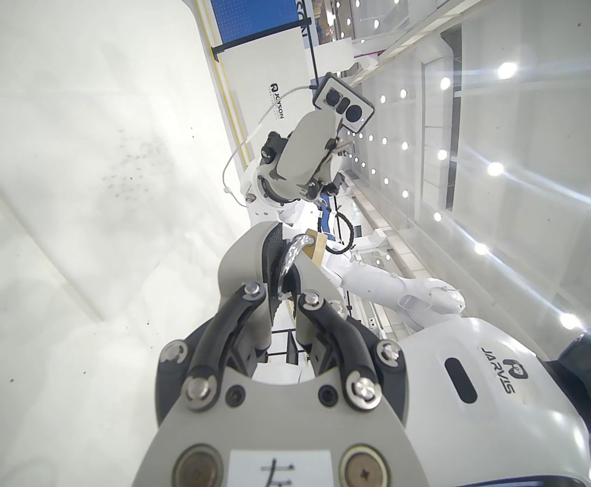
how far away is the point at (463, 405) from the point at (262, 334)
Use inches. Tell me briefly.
Just about 14.7in.
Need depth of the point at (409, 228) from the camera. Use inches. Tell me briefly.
238.7in from the camera.
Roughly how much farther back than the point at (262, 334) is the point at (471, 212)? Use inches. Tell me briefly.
My estimate is 160.3in.
